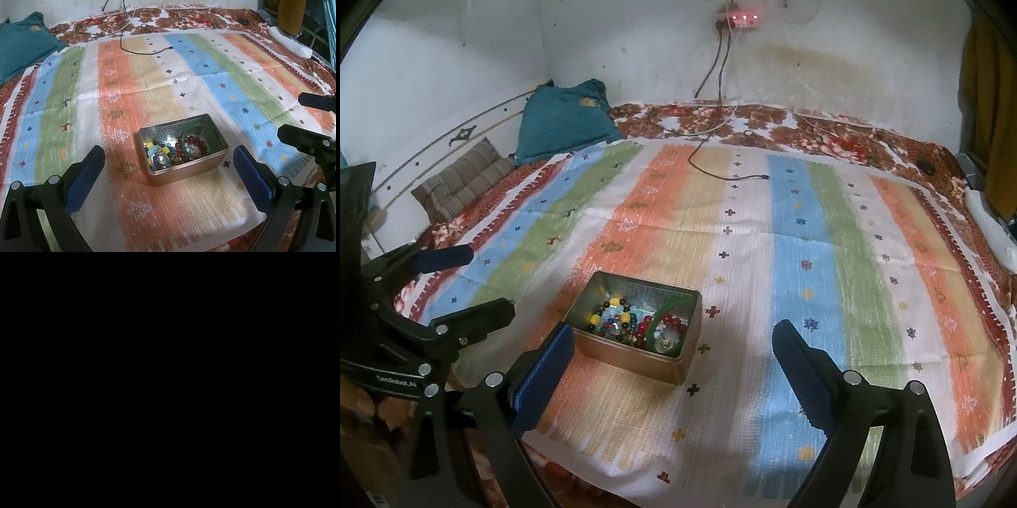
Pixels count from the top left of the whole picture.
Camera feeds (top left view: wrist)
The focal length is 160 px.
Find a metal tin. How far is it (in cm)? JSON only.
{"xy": [214, 161], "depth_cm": 25.6}
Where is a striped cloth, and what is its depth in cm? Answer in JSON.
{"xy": [140, 77], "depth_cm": 49.0}
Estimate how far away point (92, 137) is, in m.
0.32
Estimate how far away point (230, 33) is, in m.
0.89
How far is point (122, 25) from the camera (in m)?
0.82
